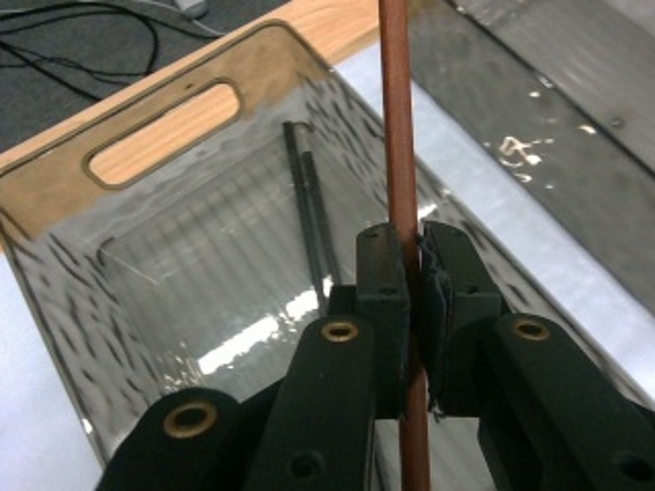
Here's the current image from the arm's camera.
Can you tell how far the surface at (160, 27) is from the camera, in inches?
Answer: About 48.8 in.
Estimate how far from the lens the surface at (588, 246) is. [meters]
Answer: About 0.226 m.
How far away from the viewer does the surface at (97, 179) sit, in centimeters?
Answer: About 23.5 cm.
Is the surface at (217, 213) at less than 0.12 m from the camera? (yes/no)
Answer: No.
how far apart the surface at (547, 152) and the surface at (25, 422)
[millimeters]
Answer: About 297 mm.
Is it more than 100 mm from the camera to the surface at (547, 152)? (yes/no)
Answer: Yes.
